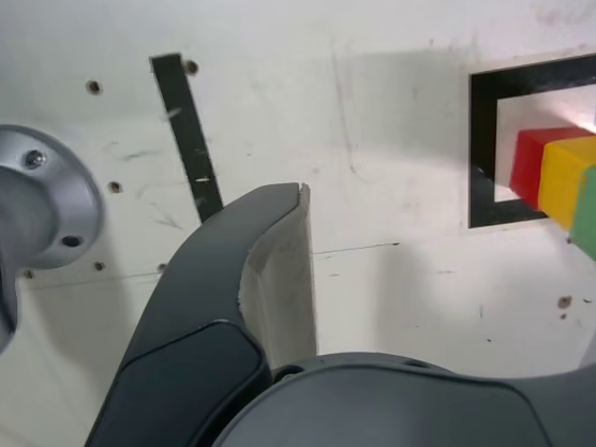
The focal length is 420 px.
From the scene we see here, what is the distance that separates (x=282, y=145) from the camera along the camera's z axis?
0.914 feet

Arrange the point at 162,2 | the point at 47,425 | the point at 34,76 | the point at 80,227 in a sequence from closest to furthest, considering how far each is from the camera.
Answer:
the point at 162,2 → the point at 34,76 → the point at 80,227 → the point at 47,425

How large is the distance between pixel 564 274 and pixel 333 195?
19.0 cm

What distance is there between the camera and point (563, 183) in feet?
0.718

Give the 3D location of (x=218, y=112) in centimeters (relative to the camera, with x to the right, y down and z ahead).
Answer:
(-5.1, -7.2, 27.1)

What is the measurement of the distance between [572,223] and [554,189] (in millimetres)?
25

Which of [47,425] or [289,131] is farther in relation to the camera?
[47,425]

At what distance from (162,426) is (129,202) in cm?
26.6

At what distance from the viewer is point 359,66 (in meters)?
0.256

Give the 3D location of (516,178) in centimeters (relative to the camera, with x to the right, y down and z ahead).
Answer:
(14.6, -3.0, 27.6)

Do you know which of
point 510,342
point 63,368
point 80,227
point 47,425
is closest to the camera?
point 80,227

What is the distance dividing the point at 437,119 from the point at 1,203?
0.884 feet

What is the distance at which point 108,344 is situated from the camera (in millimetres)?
361

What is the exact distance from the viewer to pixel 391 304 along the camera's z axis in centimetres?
33.2

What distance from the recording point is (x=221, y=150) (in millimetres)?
282

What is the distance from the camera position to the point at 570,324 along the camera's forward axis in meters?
0.334

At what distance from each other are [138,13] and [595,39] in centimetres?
27.1

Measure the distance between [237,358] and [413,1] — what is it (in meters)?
0.240

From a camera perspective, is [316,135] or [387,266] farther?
[387,266]

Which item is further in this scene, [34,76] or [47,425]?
[47,425]

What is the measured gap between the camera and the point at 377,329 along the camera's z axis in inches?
13.53

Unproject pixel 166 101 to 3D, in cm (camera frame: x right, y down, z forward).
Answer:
(-8.4, -7.8, 26.9)

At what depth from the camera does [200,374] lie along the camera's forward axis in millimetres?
65
